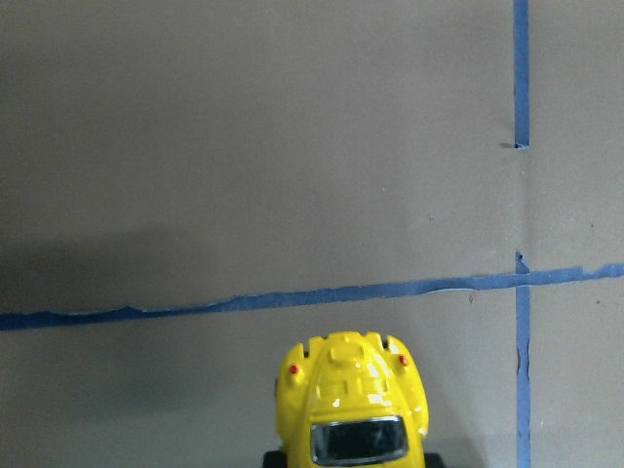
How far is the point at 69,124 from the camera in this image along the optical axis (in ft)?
0.83

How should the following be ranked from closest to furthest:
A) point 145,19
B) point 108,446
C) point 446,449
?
point 145,19
point 108,446
point 446,449

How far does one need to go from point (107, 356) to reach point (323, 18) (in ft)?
0.79

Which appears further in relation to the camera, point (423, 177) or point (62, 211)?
point (423, 177)

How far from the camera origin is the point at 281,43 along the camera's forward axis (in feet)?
0.87

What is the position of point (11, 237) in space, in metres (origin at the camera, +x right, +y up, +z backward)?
(-0.172, -0.003, -0.256)

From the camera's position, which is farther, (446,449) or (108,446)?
(446,449)

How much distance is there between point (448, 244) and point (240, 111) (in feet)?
0.51

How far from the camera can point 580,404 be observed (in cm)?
32.1

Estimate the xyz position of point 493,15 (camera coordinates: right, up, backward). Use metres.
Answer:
(0.113, 0.137, -0.283)

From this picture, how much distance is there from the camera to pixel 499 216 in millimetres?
297

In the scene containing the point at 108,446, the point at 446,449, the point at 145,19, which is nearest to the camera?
the point at 145,19

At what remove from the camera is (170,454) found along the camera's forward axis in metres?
0.28

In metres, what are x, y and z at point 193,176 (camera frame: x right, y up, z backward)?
(-0.071, 0.033, -0.267)

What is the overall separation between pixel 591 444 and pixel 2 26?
1.523 ft

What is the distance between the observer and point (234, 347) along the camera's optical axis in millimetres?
281

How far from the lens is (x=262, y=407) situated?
0.29 metres

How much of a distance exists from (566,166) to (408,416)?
0.720 feet

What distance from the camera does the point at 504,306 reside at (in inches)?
11.99

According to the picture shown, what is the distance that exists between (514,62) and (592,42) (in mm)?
57

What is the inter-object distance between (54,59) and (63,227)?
9.4 cm

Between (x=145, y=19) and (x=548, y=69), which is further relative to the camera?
(x=548, y=69)

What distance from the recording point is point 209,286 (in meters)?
0.28
